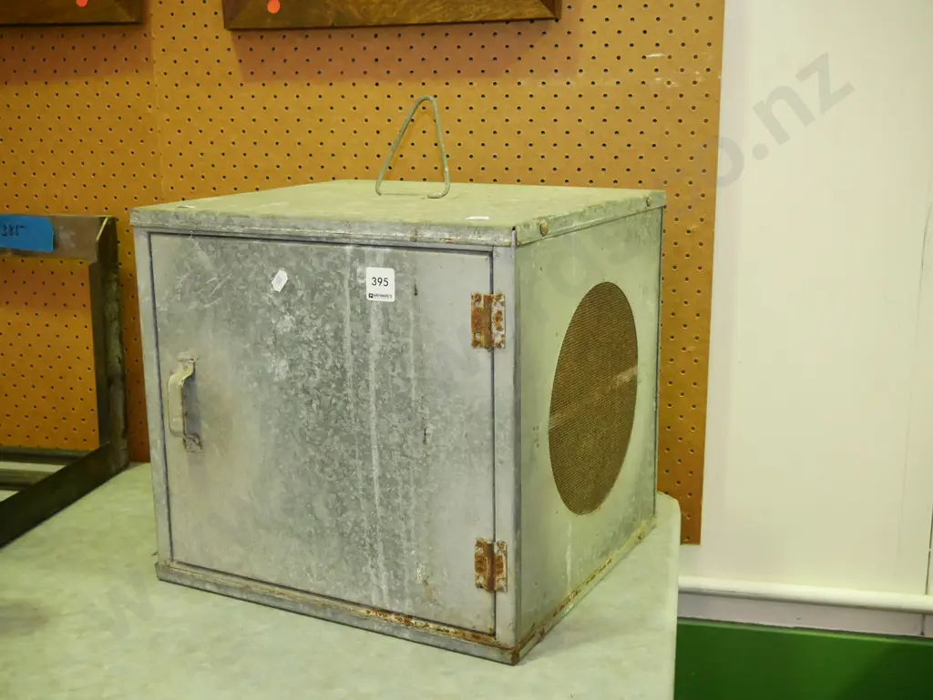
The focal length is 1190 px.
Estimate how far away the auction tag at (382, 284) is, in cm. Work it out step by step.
Opposite edges: (380, 267), (380, 301)
Real size ~ 2.6 cm
Size in the image = 301 - 267 = 34 px
Distance = focal length * real size / size in the image = 1190 * 2.6 / 34 = 91.0 cm
